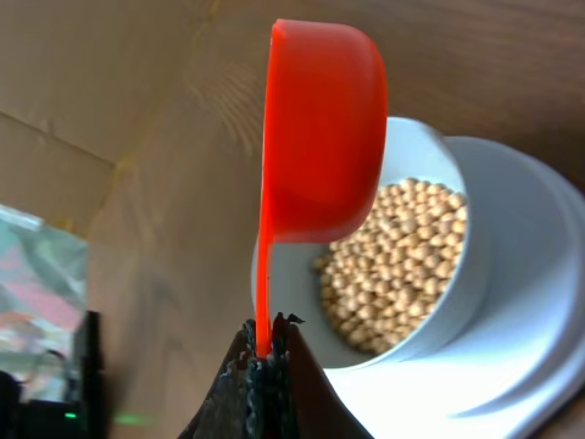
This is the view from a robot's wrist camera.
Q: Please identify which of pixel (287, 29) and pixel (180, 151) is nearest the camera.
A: Pixel (287, 29).
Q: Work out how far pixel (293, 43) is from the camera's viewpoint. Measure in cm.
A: 9.8 centimetres.
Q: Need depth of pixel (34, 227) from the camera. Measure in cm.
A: 89.6 centimetres.
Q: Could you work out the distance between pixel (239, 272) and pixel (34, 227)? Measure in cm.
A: 76.5 centimetres.
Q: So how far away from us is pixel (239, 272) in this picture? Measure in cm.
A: 38.5 centimetres.
